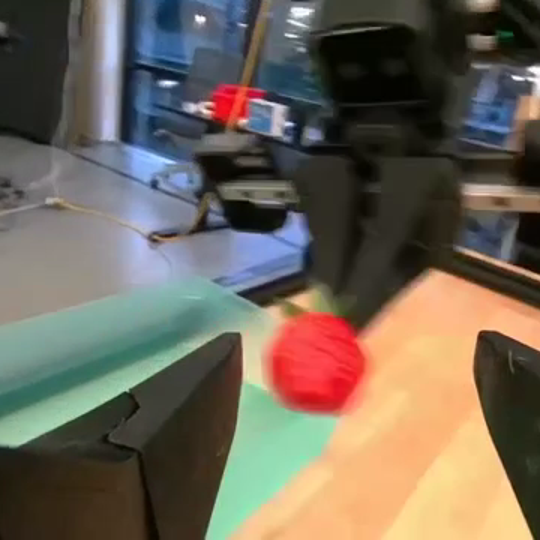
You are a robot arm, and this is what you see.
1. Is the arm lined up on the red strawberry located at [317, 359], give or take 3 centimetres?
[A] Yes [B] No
A
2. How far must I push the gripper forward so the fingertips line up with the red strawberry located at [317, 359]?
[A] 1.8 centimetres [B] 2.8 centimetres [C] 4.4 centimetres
B
